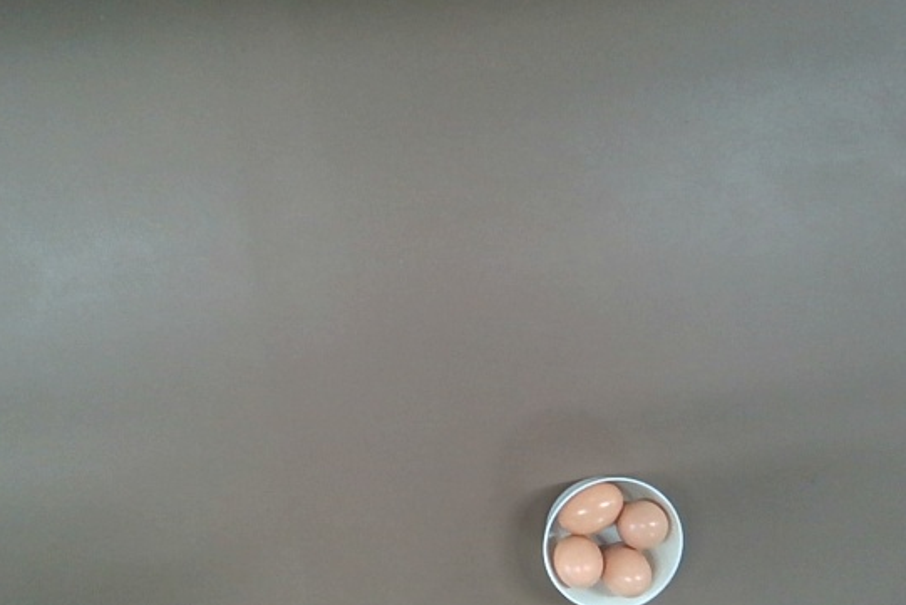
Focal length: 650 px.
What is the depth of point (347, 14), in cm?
52.4
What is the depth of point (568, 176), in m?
0.544
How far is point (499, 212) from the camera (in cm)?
54.7
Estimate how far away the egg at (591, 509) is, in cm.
55.3
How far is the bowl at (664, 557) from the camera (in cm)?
54.7
